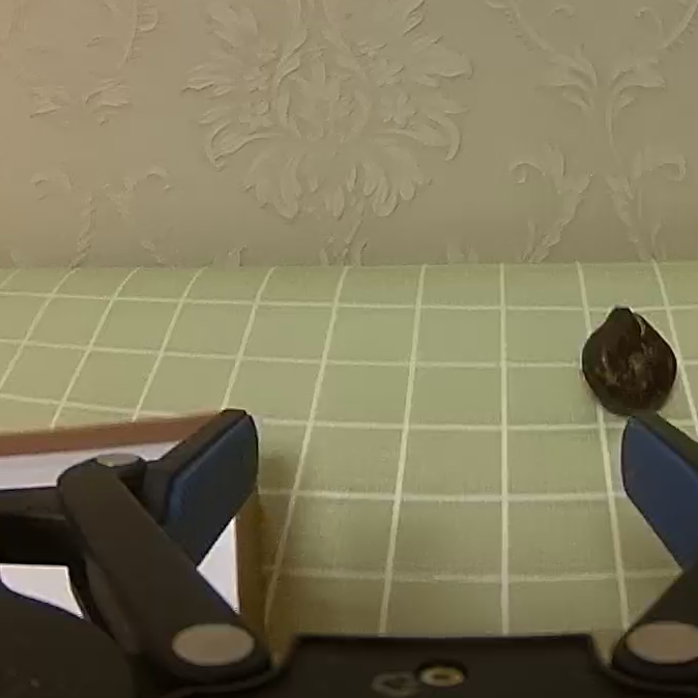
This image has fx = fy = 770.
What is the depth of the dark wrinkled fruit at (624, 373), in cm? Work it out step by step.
Actual size ≈ 3.6 cm
Opposite edges: (598, 402), (660, 335)
Size in pixels = √((660 − 598)² + (402 − 335)²) = 91 px
Distance = focal length × actual size ÷ size in pixels = 770 × 3.6 ÷ 91 = 30.5 cm
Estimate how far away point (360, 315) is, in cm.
34.8
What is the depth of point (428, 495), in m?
0.264
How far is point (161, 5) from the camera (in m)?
0.339
